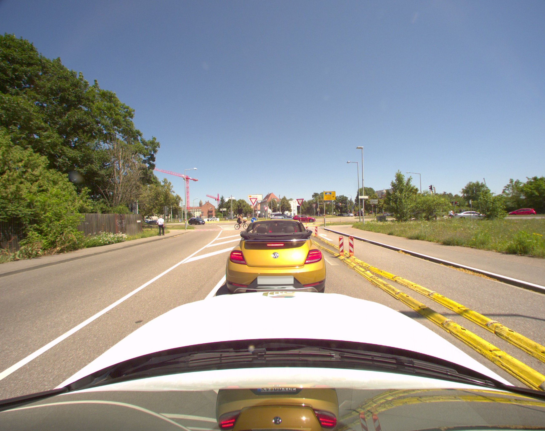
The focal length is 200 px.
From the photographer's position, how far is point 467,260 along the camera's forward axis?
19.7ft

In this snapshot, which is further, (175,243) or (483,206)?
(483,206)

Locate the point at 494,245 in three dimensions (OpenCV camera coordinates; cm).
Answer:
(769, 108, 719)

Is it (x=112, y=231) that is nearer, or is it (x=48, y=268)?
(x=48, y=268)

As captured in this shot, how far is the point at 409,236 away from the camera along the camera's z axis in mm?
10898

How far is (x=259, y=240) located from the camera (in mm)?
3577

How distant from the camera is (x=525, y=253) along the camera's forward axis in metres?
6.13

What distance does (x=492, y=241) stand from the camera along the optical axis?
24.8 feet

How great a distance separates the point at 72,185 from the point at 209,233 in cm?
1057

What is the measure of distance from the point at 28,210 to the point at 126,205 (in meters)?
9.17

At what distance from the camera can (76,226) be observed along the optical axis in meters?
11.8

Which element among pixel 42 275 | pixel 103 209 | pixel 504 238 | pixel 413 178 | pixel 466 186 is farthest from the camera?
pixel 466 186

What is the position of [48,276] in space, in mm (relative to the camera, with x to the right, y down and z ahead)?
(-6708, 1808, 6016)

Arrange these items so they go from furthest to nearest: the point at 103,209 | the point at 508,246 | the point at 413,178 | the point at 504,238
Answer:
the point at 413,178 > the point at 103,209 > the point at 504,238 > the point at 508,246

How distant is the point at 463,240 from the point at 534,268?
3670 millimetres

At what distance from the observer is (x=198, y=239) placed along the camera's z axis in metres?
15.3

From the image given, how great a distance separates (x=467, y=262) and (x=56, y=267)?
1342 centimetres

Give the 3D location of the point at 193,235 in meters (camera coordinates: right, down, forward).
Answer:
(-7.86, 1.97, 19.39)

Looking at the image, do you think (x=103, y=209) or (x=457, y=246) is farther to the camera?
(x=103, y=209)

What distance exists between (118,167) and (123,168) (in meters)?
1.72

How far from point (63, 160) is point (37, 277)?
12459 mm

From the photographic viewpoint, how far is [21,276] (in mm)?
6176

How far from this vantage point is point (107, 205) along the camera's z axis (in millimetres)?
16936
